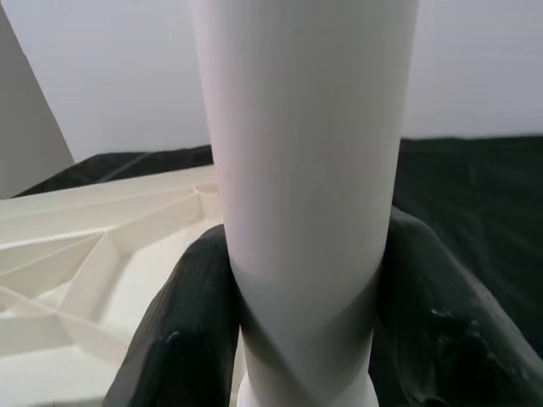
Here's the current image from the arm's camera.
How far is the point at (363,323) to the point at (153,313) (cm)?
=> 4.3 centimeters
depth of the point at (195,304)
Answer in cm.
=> 6.0 centimeters
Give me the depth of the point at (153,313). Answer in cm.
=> 6.1 centimeters
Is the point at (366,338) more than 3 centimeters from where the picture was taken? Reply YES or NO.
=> YES
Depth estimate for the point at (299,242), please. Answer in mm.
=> 60 millimeters
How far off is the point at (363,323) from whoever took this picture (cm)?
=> 7.3 centimeters
